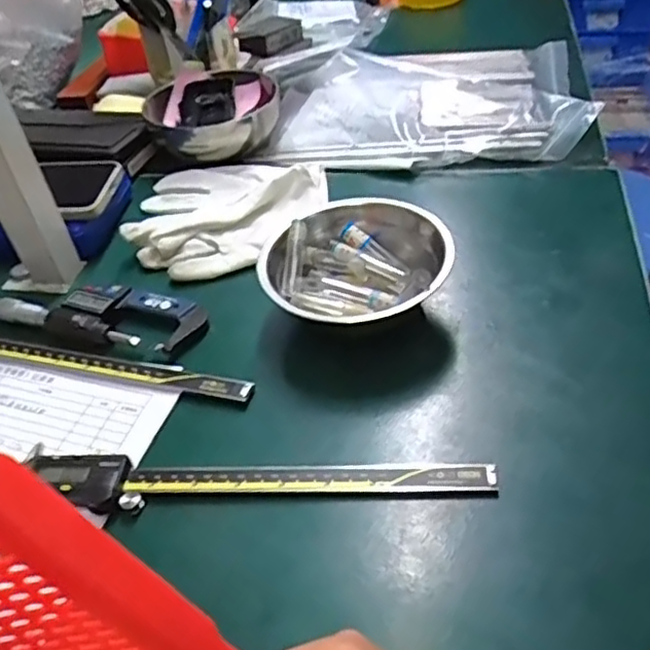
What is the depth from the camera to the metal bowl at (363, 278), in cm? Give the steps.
Opposite edges: (257, 277), (454, 245)
True span across the view ~ 14.0 cm
Apparent span = sqrt((454 - 257)**2 + (277 - 245)**2) = 200 px
Focal length ~ 660 px
Distance from the camera = focal length * true span / apparent span = 660 * 14.0 / 200 = 46.2 cm
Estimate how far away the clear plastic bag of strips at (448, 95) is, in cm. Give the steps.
Opposite edges: (278, 119), (601, 106)
True span across the view ~ 32.6 cm
Apparent span = sqrt((601 - 278)**2 + (119 - 106)**2) = 323 px
Distance from the camera = focal length * true span / apparent span = 660 * 32.6 / 323 = 66.6 cm
